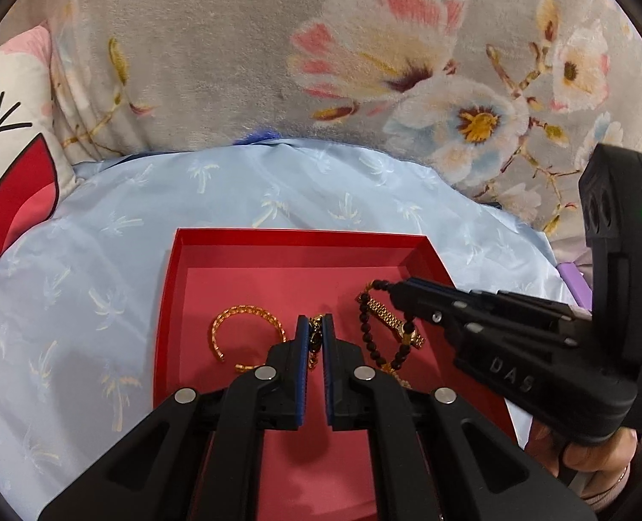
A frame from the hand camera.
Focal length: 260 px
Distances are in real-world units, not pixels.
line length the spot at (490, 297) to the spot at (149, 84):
404 millimetres
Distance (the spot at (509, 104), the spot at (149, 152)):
510 millimetres
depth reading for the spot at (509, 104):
238 millimetres
